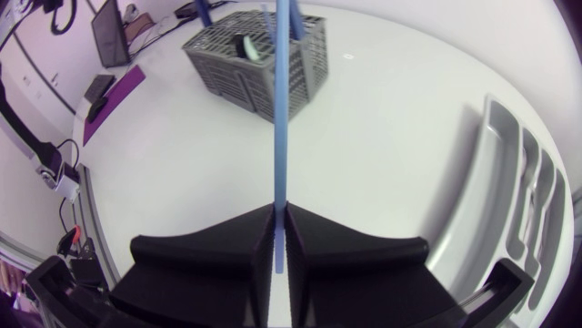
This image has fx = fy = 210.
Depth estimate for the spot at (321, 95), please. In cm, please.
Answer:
33.6cm or so.
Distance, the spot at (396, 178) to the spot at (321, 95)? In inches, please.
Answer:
Best guess: 7.2in.
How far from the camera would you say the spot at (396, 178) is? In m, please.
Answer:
Depth: 0.238m.
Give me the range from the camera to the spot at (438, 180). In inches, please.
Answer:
8.7in.
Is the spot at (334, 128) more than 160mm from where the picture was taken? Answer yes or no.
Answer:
Yes.
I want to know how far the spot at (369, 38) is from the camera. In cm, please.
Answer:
40.8cm, roughly.
